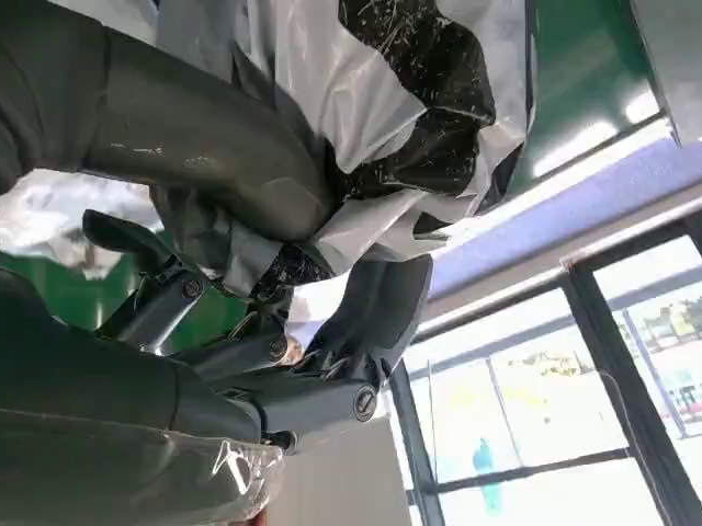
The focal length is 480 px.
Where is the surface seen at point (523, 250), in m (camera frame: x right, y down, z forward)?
(0.994, -0.072, 2.780)

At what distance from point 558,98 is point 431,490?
2921 mm

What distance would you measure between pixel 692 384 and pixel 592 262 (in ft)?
2.49

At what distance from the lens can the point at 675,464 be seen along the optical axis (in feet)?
7.07

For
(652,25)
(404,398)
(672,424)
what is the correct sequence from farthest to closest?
1. (404,398)
2. (672,424)
3. (652,25)

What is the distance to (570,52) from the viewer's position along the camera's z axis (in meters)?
0.47

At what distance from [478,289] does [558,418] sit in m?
0.83

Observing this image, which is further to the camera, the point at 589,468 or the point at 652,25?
the point at 589,468

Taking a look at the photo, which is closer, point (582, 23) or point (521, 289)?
point (582, 23)

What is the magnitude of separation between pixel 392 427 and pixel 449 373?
551 millimetres

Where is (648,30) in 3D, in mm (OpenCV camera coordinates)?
(242, -190, 394)

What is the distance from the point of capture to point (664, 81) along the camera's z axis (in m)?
0.45

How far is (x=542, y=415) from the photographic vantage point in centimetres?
265.4

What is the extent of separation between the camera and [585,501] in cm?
238.6

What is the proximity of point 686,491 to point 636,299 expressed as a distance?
906 mm

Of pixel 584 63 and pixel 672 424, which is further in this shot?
pixel 672 424

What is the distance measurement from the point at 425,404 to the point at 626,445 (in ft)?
3.90

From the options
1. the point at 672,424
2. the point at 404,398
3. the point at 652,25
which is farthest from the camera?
the point at 404,398

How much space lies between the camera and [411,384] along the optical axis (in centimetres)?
328.6

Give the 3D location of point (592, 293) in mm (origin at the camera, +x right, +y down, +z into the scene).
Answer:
(1320, 166, 2639)

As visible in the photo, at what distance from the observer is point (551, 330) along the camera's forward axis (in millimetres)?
2767

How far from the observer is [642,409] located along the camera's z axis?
7.585ft

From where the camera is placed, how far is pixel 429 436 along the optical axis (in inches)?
121.22
